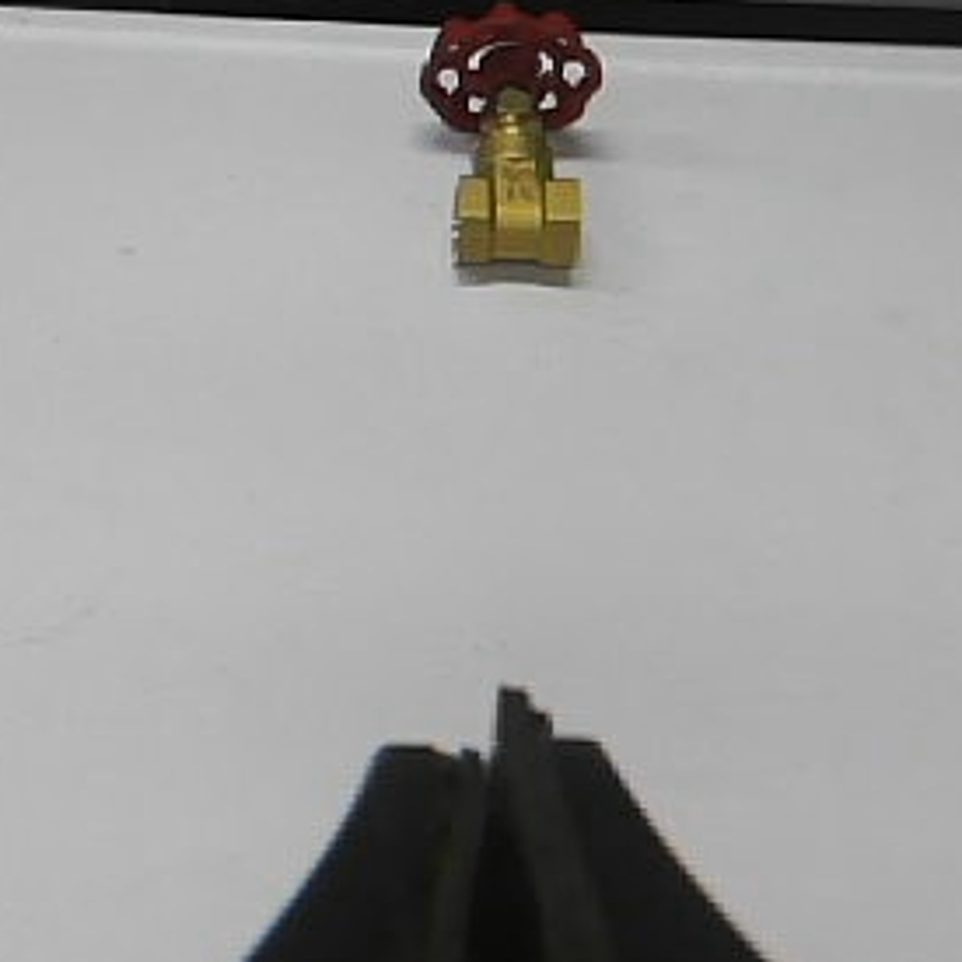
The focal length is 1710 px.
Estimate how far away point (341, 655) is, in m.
0.385
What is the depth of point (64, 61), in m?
0.527
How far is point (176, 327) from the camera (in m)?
0.452
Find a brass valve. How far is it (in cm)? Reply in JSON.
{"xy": [515, 75], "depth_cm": 49.2}
